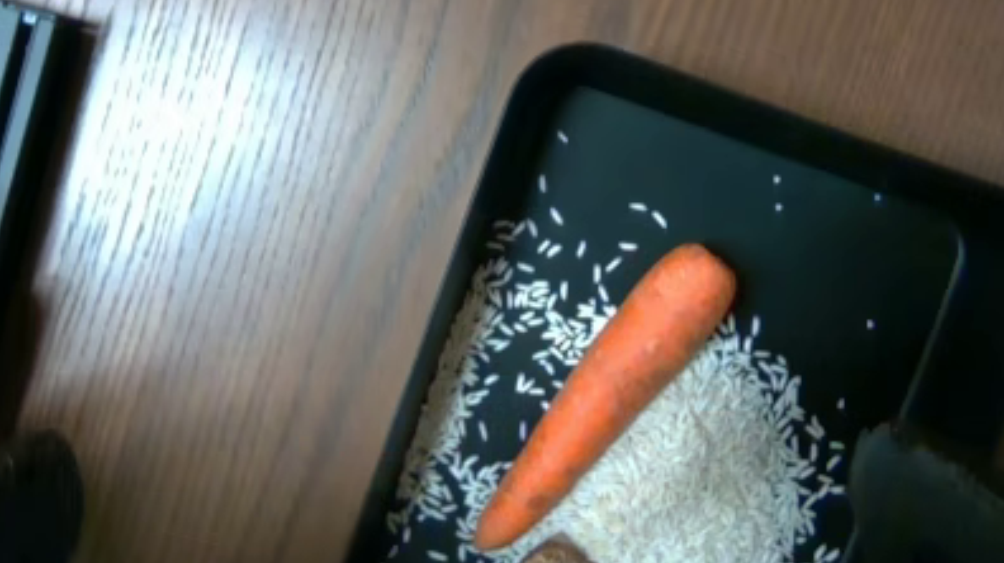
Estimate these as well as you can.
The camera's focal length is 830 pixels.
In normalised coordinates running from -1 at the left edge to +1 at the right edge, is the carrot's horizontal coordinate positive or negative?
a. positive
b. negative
a. positive
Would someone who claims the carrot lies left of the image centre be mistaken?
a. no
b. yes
b. yes
